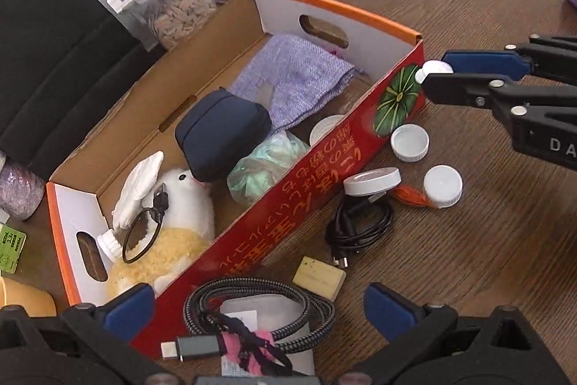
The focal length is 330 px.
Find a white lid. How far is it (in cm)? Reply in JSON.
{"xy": [442, 181], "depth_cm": 20.7}
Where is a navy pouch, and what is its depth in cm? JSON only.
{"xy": [223, 127], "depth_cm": 23.9}
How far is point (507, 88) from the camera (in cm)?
11.5
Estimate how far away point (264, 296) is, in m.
0.18
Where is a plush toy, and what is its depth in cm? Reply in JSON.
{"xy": [186, 235], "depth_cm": 23.4}
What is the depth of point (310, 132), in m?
0.28
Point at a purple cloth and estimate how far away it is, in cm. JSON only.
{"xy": [304, 75], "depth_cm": 25.7}
